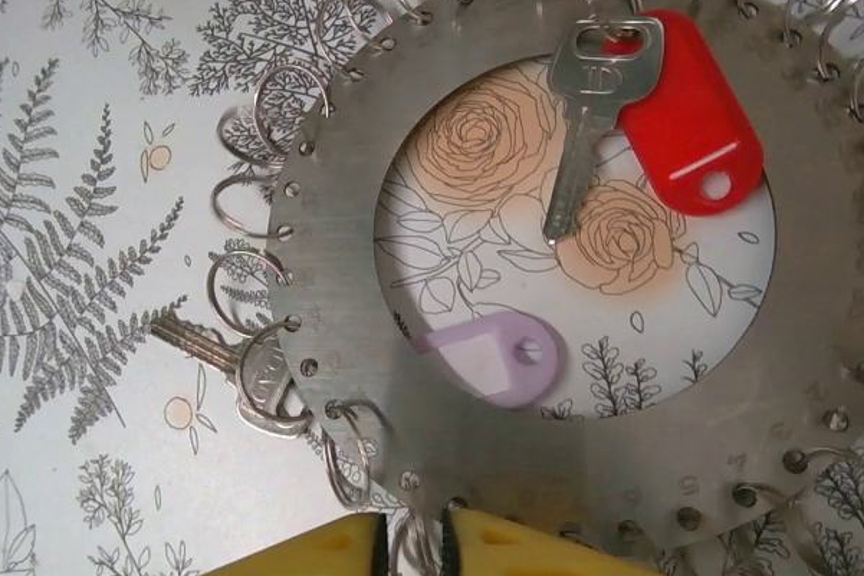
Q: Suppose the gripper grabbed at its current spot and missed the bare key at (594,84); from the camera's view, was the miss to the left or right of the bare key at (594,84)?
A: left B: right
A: A
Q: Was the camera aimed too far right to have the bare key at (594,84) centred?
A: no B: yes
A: A
